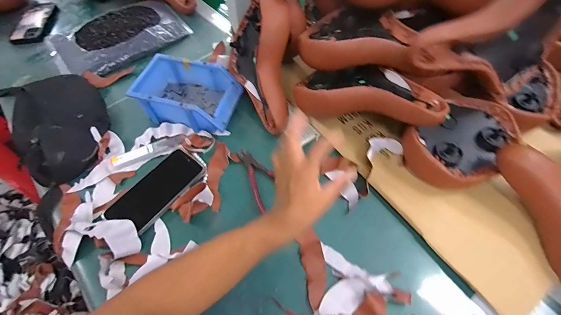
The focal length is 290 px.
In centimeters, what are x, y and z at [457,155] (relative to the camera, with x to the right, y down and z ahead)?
(27.5, -0.3, 44.6)

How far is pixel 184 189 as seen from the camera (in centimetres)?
47.7

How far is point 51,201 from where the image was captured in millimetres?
489

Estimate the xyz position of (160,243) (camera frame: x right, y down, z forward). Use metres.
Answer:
(-0.187, 0.133, 0.446)

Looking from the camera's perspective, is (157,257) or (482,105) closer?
(157,257)

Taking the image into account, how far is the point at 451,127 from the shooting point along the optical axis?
0.488 m

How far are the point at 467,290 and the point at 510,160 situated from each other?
19.8 centimetres

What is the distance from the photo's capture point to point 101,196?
492mm

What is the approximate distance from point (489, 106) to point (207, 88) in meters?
0.525

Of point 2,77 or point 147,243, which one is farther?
point 2,77

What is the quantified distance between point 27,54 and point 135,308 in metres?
0.763

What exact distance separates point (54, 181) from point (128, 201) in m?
0.144

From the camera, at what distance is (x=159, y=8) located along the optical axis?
32.77 inches

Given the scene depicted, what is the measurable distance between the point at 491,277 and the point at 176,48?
77.9 centimetres

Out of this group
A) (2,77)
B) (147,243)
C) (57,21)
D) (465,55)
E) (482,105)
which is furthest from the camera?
(57,21)

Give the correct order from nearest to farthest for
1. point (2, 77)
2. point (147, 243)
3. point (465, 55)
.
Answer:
point (465, 55), point (147, 243), point (2, 77)

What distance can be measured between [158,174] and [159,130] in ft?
0.363

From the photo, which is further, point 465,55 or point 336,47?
point 336,47

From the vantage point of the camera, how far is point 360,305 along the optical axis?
39.2 centimetres

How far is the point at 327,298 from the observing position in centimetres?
39.7

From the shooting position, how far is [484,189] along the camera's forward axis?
46.5cm

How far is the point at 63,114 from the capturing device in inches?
22.49

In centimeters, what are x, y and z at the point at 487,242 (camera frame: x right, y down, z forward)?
(30.5, 12.5, 42.2)
